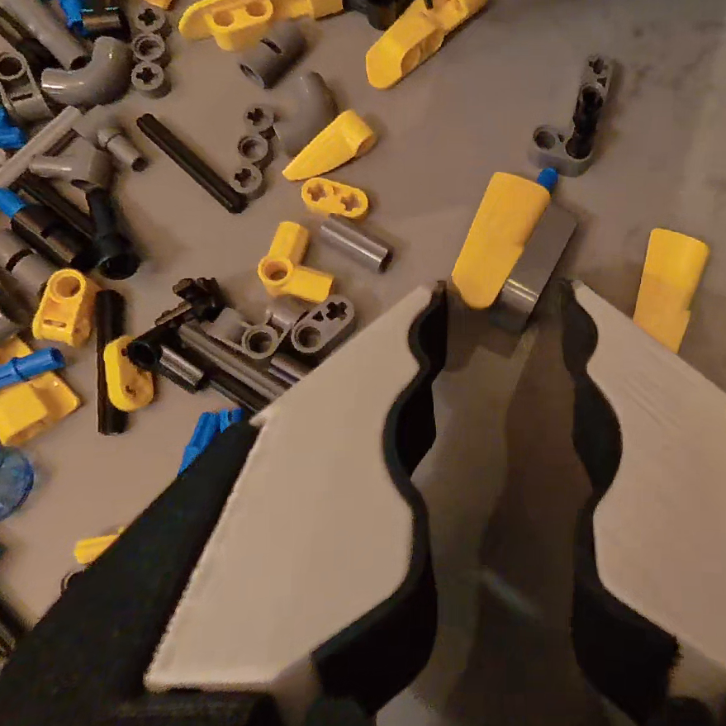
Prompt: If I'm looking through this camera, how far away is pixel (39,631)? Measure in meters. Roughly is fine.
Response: 0.08 meters

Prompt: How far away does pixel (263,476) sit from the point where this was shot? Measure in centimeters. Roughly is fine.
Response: 9 centimeters

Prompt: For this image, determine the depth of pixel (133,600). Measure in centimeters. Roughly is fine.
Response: 8 centimeters

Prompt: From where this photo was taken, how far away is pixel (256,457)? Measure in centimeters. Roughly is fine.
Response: 9 centimeters

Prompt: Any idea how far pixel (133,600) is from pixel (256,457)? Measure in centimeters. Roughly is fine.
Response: 2 centimeters

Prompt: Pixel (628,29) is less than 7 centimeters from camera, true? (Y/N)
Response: N

